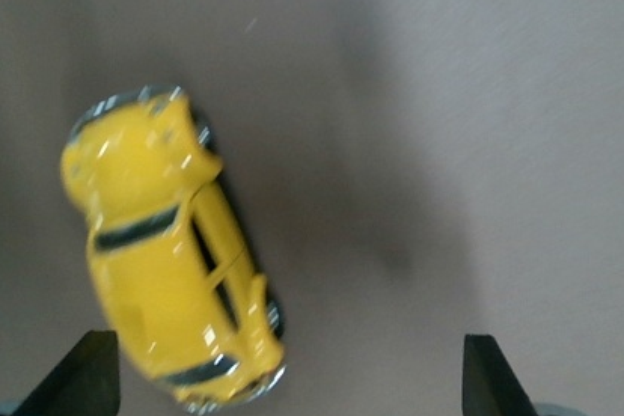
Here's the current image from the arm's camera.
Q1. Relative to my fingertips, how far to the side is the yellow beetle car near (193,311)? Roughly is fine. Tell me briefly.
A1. Maybe 32 mm to the left.

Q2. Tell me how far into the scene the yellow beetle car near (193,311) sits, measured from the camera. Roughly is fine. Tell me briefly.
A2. It's 179 mm away.

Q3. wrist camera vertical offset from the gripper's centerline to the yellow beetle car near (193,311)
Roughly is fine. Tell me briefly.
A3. Just 4 mm up.

